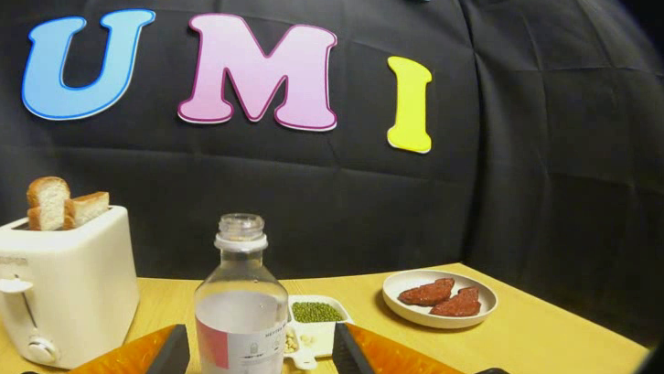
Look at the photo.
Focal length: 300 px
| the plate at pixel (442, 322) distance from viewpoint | 14.1 inches. |
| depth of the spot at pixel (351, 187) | 28.0 inches. |
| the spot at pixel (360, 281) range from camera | 21.0 inches. |
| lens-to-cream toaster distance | 6.1 inches. |
